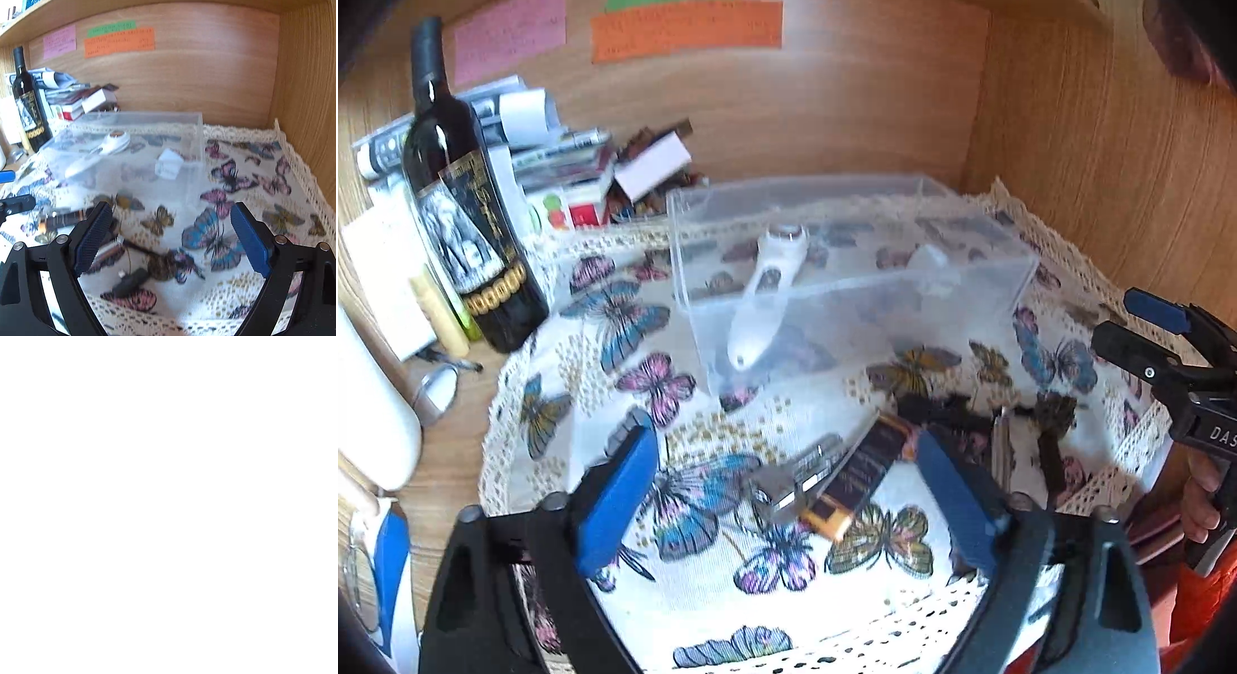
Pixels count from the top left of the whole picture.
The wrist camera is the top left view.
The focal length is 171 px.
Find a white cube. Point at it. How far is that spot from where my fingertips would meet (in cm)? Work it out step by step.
Where the fingertips would meet: at (172, 207), depth ≈ 12.9 cm
White cube: at (169, 163), depth ≈ 19.1 cm
Forward = object depth − fingertip depth = 19.1 − 12.9 = 6.2 cm
Right of the fingertips ≈ -0.3 cm
Down from the fingertips ≈ -3.3 cm
Total distance = √(forward² + right² + down²) = √(6.2² + (-0.3)² + (-3.3)²) = 7.0 cm
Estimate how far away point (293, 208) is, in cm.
20.6
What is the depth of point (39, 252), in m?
0.055
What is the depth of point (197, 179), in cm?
19.9
